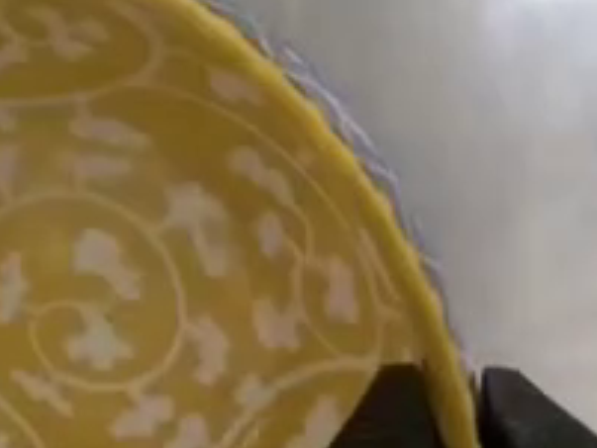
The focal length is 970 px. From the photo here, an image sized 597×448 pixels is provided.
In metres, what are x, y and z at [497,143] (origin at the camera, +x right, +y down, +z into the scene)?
(0.031, -0.012, 0.149)

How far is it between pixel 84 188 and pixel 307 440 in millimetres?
47

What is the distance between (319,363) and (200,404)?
0.021 m

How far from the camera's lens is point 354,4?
150 millimetres

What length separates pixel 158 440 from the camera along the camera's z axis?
0.470ft

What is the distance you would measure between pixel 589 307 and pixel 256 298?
0.181 ft

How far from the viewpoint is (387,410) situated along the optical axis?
9.0 cm

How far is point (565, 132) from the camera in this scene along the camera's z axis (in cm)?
14.7

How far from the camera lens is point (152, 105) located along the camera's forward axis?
0.421 ft

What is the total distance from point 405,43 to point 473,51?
0.42 inches

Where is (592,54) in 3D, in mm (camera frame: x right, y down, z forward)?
(45, -26, 144)

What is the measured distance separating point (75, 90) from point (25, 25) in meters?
0.012

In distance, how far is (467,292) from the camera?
6.07 inches

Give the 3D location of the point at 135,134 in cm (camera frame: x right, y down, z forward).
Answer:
(-2.2, -1.2, 13.2)

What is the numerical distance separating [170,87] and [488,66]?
2.00 inches

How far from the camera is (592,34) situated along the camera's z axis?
0.144 metres

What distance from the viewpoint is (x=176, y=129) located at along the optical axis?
13.0 centimetres

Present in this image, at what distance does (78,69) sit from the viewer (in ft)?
0.415
